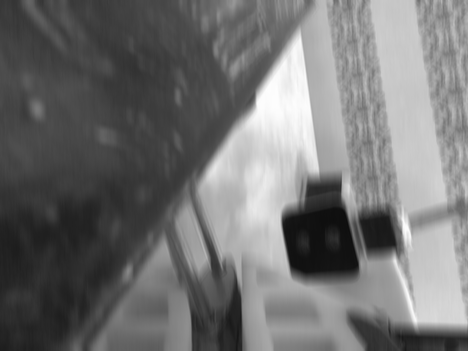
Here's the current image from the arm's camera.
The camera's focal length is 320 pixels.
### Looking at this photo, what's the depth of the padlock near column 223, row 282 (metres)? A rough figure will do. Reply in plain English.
Close to 0.09 m.

